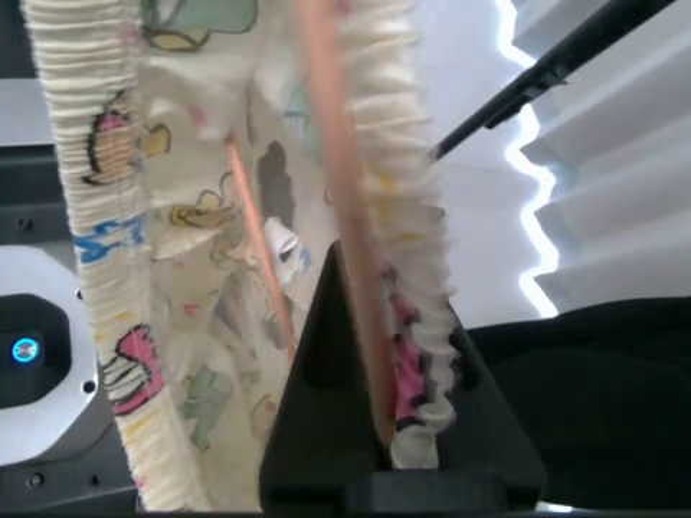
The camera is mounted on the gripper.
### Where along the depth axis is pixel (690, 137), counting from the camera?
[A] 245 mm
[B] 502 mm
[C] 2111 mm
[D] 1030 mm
D

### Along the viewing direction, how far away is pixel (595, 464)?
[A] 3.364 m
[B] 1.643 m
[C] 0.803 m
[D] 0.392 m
D

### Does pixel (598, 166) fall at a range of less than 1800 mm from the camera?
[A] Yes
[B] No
A

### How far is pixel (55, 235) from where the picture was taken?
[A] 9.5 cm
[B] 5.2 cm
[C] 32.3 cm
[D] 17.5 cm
C

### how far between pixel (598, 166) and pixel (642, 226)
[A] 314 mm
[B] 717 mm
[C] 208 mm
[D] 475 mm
C

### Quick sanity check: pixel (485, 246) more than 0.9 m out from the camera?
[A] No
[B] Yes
B

